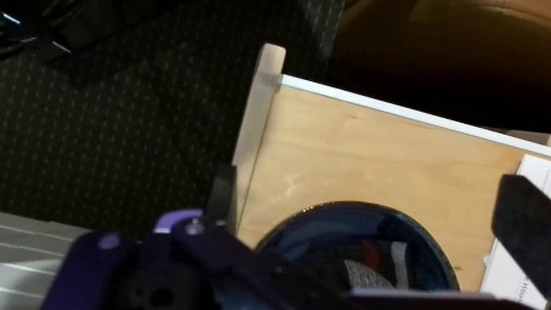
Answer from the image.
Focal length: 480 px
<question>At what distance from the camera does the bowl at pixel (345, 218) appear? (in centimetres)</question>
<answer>41.6 centimetres</answer>
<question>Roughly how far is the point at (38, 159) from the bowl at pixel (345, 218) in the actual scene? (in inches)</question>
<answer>34.5 inches</answer>
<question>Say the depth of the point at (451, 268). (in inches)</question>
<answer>16.2 inches</answer>
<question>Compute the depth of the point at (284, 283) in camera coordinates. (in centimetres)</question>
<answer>9.0 centimetres</answer>
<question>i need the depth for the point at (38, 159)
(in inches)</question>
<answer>42.0 inches</answer>
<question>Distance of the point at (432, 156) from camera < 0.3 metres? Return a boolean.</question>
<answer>false</answer>
